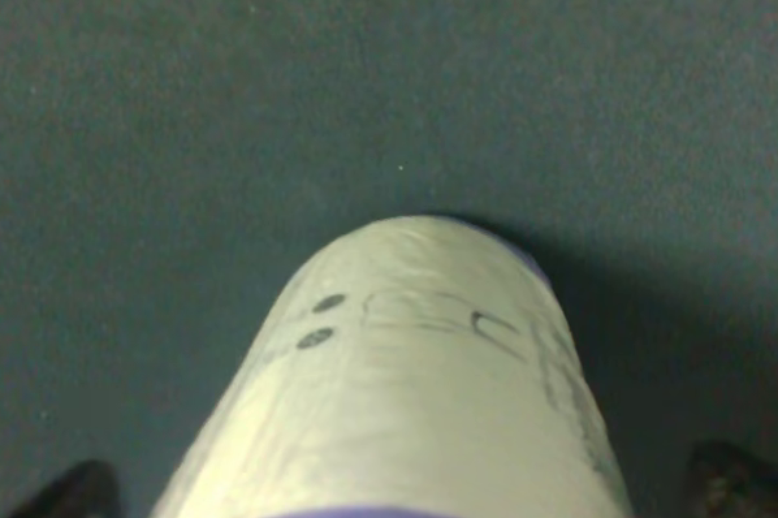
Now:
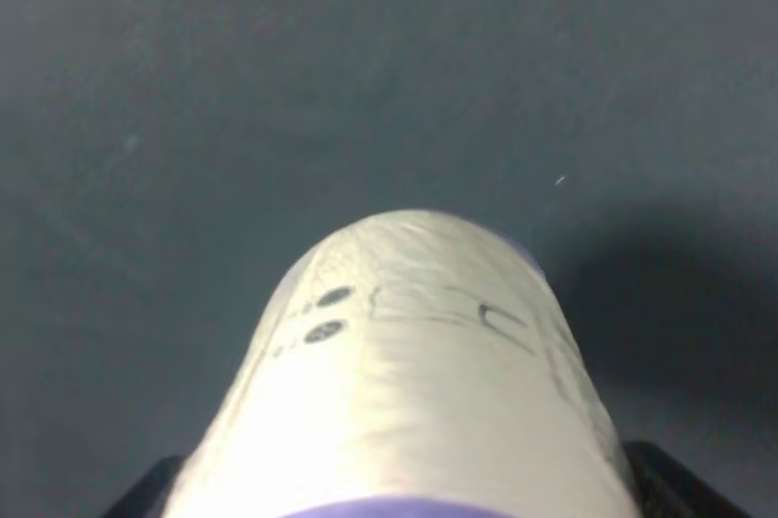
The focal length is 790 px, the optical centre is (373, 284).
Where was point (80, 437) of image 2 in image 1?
out of view
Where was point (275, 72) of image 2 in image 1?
[33, 211]
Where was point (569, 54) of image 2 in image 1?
[444, 195]
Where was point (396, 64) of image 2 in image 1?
[205, 204]
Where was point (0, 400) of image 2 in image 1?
out of view
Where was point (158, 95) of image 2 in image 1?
out of view
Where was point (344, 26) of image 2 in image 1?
[125, 152]
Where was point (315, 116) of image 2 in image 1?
[98, 270]
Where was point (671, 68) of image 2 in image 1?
[584, 216]
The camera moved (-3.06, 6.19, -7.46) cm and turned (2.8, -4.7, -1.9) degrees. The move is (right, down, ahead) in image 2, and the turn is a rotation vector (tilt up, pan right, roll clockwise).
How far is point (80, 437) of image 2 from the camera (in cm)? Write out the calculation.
In image 1: out of view, so can't triangulate
Depth ~ 33.5 cm
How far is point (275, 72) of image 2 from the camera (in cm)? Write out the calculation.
In image 1: (33, 211)
Lens distortion: small
With the camera's turn undone = (33, 211) rotated by (-2.8, 4.7, 1.9) degrees = (110, 242)
Disparity in y = 242 - 72 = 170 px
Pixels from centre = 242 - 284 = -42 px
Depth = (focal length * move down - pixels from centre * move ahead) / disparity = (790 * 6.19 - (-42) * (-7.46)) / 170 = (4890.1 - 313.32) / 170 = 4576.78 / 170 = 26.9 cm
